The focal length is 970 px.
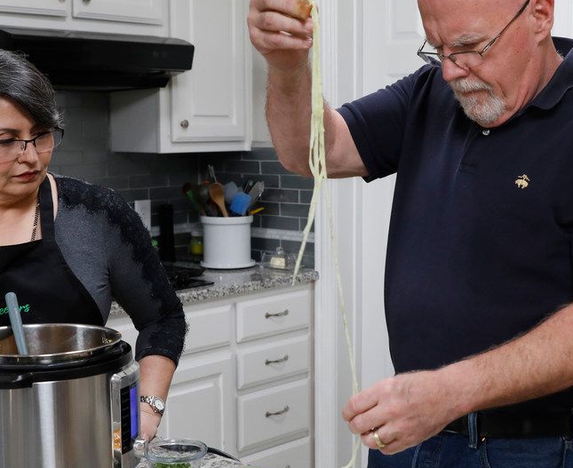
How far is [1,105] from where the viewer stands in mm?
1742

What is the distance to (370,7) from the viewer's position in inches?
155

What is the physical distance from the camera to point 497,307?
1.70 m

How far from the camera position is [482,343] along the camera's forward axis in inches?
67.7

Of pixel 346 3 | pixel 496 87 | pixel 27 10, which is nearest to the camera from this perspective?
pixel 496 87

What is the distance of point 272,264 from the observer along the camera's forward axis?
403cm

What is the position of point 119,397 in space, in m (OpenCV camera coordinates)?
(-0.25, 0.24, 1.44)

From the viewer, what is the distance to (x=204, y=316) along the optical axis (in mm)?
3516

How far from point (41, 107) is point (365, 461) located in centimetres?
258

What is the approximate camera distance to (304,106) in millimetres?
1787

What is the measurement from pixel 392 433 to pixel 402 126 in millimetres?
834

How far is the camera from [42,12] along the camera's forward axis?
3347mm

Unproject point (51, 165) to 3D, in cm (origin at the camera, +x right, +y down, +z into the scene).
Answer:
(-93, -27, 385)

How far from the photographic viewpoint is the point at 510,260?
5.56 ft

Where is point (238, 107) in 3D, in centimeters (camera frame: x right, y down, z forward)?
(-20, -53, 408)

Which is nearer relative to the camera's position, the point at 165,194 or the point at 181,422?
the point at 181,422

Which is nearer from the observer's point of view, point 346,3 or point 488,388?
point 488,388

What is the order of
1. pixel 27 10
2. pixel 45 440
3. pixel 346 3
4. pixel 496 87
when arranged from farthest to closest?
pixel 346 3 → pixel 27 10 → pixel 496 87 → pixel 45 440

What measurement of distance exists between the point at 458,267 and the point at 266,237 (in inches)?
99.6

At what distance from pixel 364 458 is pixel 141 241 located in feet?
7.66

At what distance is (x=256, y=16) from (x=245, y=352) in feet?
7.70

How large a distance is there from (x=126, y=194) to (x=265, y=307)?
0.81 meters
